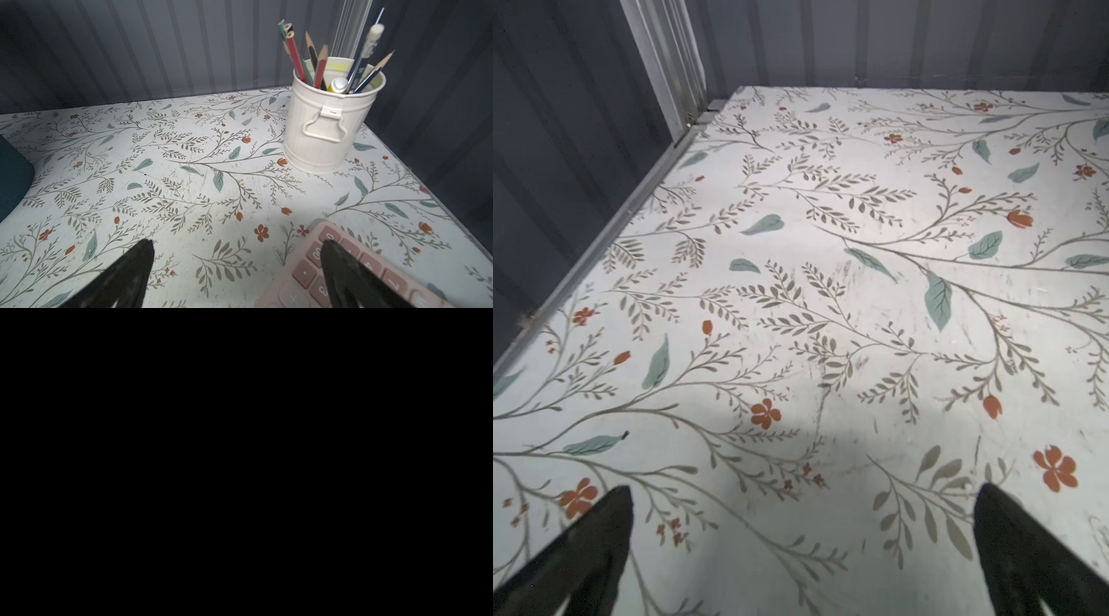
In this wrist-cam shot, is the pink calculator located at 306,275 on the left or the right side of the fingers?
right
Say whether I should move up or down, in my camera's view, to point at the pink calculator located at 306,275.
down
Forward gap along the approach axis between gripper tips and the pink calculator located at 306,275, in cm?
2.8 centimetres
